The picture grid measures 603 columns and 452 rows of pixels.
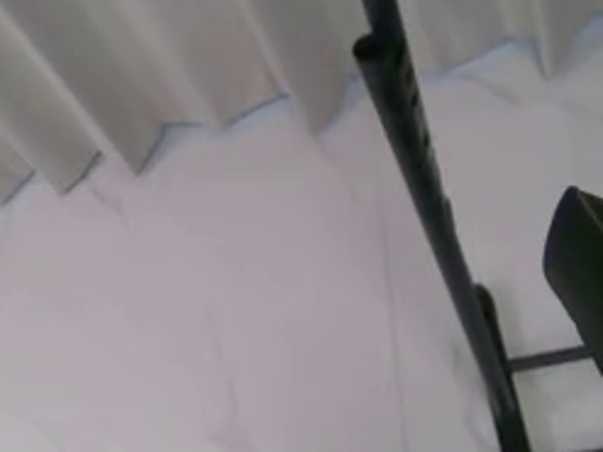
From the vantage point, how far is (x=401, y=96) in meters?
0.55

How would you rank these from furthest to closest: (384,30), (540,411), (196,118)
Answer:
1. (196,118)
2. (540,411)
3. (384,30)

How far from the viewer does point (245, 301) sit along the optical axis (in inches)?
52.59

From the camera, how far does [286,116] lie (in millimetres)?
1539

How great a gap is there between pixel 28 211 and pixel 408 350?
2.843ft

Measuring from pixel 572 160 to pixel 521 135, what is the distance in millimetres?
95

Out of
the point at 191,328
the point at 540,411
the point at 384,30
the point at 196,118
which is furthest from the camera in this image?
the point at 196,118

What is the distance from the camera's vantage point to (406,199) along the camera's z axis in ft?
4.43

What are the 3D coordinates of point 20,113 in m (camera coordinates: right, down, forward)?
(-0.528, -0.212, 1.433)

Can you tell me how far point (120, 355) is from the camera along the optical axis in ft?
4.43

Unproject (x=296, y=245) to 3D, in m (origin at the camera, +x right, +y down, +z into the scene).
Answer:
(-0.014, 0.034, 1.370)

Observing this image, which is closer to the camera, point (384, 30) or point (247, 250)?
point (384, 30)

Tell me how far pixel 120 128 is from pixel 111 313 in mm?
366

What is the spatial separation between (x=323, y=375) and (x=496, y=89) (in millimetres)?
586

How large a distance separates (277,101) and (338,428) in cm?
66.7

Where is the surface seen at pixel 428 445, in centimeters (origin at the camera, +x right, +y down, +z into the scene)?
(16.9, 30.2, 112.1)

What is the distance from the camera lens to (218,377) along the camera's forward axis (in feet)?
4.17

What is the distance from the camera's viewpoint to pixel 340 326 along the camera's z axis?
4.131 ft

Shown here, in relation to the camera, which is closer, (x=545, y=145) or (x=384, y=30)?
(x=384, y=30)

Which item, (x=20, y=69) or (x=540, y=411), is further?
(x=20, y=69)

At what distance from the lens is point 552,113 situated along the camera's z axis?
4.491ft

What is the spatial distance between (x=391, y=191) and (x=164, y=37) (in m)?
0.47

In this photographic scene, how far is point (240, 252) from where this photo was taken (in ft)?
4.58
